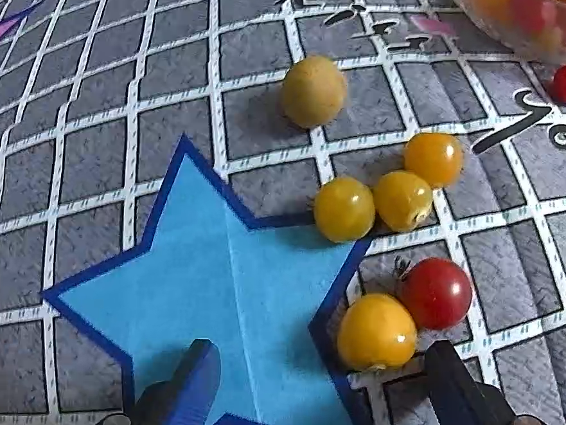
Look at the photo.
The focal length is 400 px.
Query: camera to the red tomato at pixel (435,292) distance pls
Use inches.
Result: 4.5in
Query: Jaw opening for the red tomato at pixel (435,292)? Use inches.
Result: 1.0in
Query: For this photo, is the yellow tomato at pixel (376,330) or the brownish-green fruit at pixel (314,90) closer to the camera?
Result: the yellow tomato
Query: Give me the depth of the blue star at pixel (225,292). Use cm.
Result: 13.2cm
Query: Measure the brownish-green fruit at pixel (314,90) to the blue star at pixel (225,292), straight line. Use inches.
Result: 3.1in
